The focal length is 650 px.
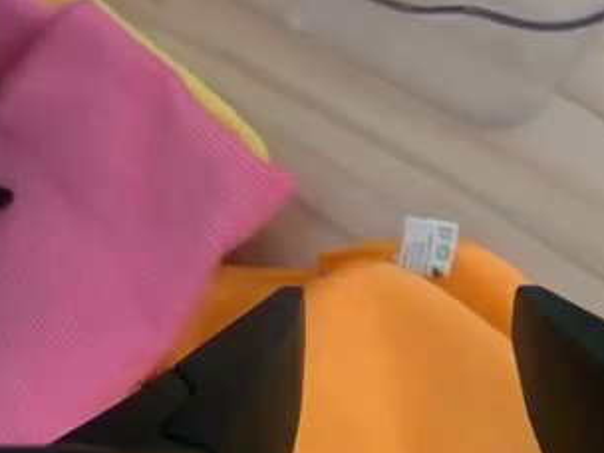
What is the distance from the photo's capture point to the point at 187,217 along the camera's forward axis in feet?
0.766

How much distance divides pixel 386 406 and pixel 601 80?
0.524ft

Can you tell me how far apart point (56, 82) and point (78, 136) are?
24 millimetres

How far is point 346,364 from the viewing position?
0.218 metres

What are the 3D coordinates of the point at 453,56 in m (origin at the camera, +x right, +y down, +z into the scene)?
(0.066, -0.073, 0.270)

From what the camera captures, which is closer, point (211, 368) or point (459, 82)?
point (211, 368)

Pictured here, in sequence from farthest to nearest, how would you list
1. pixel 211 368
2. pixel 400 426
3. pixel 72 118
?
pixel 72 118, pixel 400 426, pixel 211 368

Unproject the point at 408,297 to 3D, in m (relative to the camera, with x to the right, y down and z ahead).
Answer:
(0.037, 0.024, 0.223)

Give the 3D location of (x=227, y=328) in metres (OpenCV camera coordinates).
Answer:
(-0.010, 0.014, 0.089)

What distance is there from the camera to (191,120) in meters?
0.235

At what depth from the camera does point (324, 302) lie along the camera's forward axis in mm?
227

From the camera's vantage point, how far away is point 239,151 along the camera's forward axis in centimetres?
23.2

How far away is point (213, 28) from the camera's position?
29.3 centimetres

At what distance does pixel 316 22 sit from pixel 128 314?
0.485 ft

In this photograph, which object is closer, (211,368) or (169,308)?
(211,368)

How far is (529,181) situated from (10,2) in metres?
0.218

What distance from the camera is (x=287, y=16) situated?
0.944 feet

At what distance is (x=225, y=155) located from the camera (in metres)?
0.231

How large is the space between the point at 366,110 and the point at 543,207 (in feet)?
0.274

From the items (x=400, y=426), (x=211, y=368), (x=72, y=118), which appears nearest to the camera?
(x=211, y=368)

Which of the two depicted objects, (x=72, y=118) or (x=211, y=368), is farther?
(x=72, y=118)

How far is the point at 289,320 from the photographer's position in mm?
91

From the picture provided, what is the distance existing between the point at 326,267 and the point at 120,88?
10.3 centimetres
